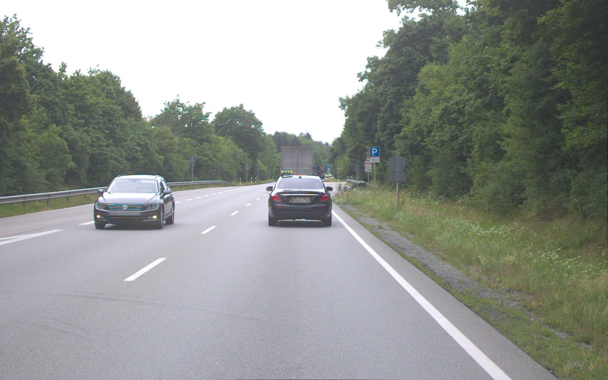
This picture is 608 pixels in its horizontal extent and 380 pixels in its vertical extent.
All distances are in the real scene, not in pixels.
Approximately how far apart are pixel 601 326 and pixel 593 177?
17461 mm

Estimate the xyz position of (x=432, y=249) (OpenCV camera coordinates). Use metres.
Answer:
(2.75, 1.31, 22.79)

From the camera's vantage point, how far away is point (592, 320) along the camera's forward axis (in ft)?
35.7

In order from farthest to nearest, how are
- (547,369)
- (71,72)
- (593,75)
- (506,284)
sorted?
(71,72) → (593,75) → (506,284) → (547,369)

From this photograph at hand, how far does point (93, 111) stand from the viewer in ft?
256

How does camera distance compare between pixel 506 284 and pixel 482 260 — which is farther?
pixel 482 260

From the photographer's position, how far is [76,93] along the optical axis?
77506 mm

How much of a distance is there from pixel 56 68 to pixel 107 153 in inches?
286

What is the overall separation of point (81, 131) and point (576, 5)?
54.9m

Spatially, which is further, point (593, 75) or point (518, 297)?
point (593, 75)

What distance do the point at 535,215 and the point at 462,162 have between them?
24.1 m

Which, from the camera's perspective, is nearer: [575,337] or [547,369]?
[547,369]

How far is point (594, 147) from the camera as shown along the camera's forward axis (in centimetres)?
2612

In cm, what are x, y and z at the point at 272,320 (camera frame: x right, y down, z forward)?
(-30, 137, 1113)

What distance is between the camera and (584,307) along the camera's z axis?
1155cm

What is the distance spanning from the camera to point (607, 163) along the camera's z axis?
28.7 metres

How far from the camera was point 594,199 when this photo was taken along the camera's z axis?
25610 millimetres

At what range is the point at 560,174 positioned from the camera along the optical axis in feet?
99.6

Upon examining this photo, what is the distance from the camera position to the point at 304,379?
802cm

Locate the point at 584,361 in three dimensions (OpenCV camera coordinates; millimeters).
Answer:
(2284, 1407, 8770)

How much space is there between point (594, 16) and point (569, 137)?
30.4ft

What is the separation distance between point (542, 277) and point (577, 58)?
39.3 feet

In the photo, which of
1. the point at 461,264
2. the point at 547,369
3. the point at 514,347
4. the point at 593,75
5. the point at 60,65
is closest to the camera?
the point at 547,369
